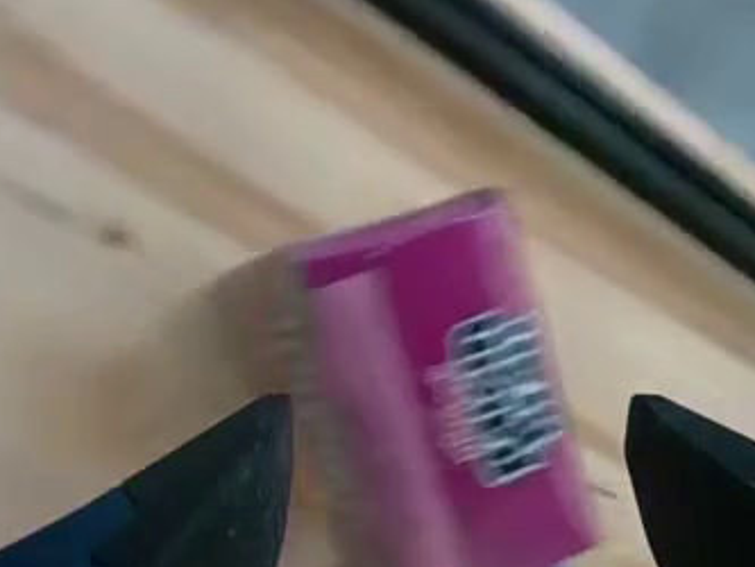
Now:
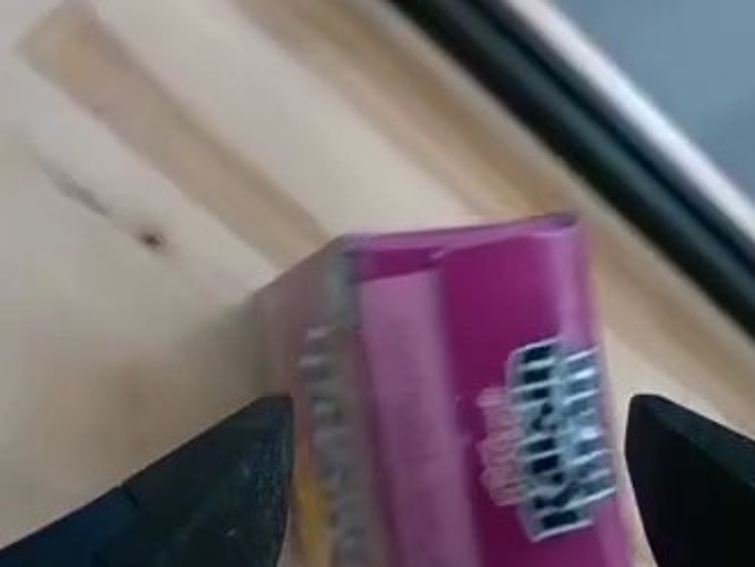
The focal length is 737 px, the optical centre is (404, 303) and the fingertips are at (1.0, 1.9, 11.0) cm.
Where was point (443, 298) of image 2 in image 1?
[388, 292]
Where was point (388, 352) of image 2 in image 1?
[346, 347]
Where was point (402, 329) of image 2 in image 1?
[355, 325]
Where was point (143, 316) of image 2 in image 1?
[122, 312]
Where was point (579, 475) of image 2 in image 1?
[526, 425]
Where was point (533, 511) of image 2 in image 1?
[489, 462]
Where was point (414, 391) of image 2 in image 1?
[372, 377]
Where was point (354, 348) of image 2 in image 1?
[317, 344]
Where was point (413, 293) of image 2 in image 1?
[361, 292]
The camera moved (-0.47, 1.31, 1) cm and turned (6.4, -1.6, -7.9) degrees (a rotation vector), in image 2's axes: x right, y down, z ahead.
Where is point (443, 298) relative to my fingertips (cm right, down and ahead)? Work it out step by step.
Same point in image 1: (388, 292)
Lens distortion: small
Without the rotation = (388, 292) rotated by (-6.4, 1.6, 7.9) degrees = (404, 374)
Disparity in y = 374 − 298 = 76 px
Pixels from centre = 374 − 303 = 71 px
Depth = (focal length × move down − pixels from centre × move ahead) ÷ disparity = (737 × 1.31 − 71 × 1) ÷ 76 = (965.47 − 71) ÷ 76 = 894.47 ÷ 76 = 11.8 cm
Right of the camera = (x − centre x) × depth ÷ focal length = (443 − 404) × 11.8 ÷ 737 = 0.6 cm
Down from the camera = (y − centre y) × depth ÷ focal length = (298 − 303) × 11.8 ÷ 737 = -0.1 cm
Offset = (right, down, depth) − fingertips = (0.6, -0.1, 11.8) − (1.0, 1.9, 11.0) = (-0.4, -2.0, 0.8) cm
Between the fingers? maybe
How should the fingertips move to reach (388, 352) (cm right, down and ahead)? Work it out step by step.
Same point in image 1: (346, 347)
Lens distortion: small
Without the rotation = (346, 347) rotated by (-6.4, 1.6, 7.9) degrees = (355, 423)
Disparity in y = 423 − 352 = 71 px
Pixels from centre = 423 − 303 = 120 px
Depth = (focal length × move down − pixels from centre × move ahead) ÷ disparity = (737 × 1.31 − 120 × 1) ÷ 71 = (965.47 − 120) ÷ 71 = 845.47 ÷ 71 = 11.9 cm
Right of the camera = (x − centre x) × depth ÷ focal length = (388 − 404) × 11.9 ÷ 737 = -0.3 cm
Down from the camera = (y − centre y) × depth ÷ focal length = (352 − 303) × 11.9 ÷ 737 = 0.8 cm
Offset = (right, down, depth) − fingertips = (-0.3, 0.8, 11.9) − (1.0, 1.9, 11.0) = (-1.3, -1.1, 0.9) cm
Between the fingers? maybe
